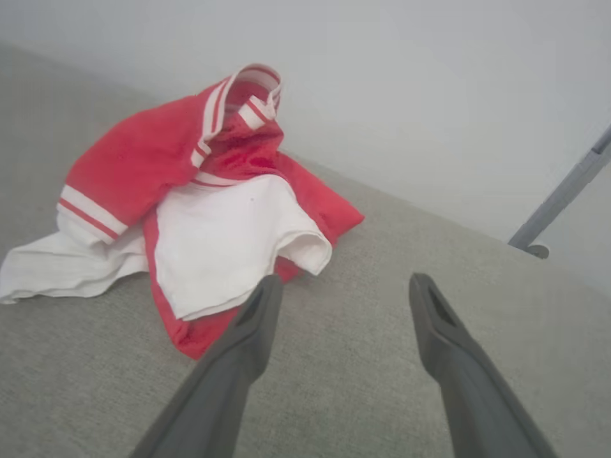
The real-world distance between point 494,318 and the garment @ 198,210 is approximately twenty-six centimetres.
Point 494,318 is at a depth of twenty-six centimetres.
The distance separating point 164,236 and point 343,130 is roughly thirty-eight centimetres.
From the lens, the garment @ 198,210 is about twenty-three centimetres away.
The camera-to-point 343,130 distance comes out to fifty-three centimetres.
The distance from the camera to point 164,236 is twenty-two centimetres.
